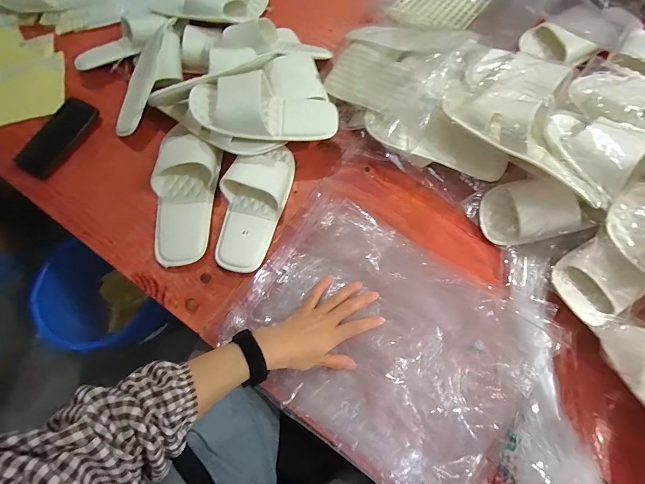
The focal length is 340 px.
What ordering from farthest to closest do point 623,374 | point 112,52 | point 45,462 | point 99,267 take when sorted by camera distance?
point 99,267, point 112,52, point 623,374, point 45,462

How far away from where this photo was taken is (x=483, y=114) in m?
0.477

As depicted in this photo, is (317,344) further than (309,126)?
No

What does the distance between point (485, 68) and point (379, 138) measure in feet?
0.707

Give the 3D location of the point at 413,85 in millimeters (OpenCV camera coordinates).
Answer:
(136, -234, 501)

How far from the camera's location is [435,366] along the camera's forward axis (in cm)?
46.8

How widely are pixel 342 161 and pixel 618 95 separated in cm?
41.9

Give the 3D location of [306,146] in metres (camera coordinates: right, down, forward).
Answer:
(-0.028, -0.170, 0.601)

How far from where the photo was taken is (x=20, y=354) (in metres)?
1.130

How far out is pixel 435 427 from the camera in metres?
0.440

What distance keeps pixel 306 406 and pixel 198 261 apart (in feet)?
0.883

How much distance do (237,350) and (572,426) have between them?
431mm

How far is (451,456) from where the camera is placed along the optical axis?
0.422 m

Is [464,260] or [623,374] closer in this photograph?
[623,374]

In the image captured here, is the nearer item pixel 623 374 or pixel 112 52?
pixel 623 374

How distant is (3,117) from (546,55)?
1088 mm

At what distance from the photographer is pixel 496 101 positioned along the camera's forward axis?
1.525 ft

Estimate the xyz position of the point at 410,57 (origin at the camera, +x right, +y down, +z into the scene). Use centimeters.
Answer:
(14.9, -31.2, 57.0)

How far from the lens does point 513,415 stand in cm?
42.7

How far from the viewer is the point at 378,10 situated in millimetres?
692

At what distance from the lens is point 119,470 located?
27.6cm

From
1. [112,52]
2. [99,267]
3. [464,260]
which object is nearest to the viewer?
[464,260]

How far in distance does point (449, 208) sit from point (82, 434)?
533 millimetres
